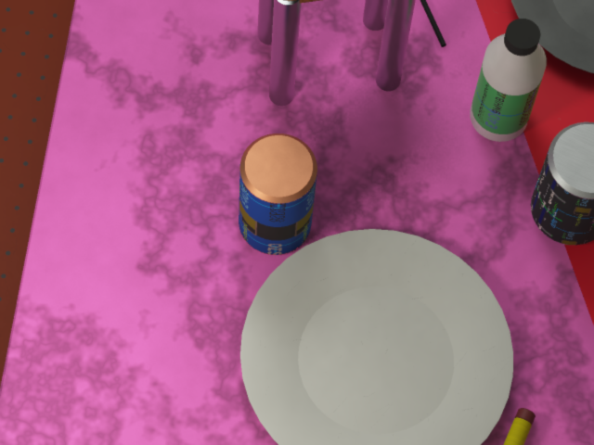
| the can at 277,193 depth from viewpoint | 165 cm. |
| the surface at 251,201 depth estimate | 167 cm. |
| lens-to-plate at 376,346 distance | 172 cm. |
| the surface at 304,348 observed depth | 172 cm. |
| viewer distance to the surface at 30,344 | 171 cm. |
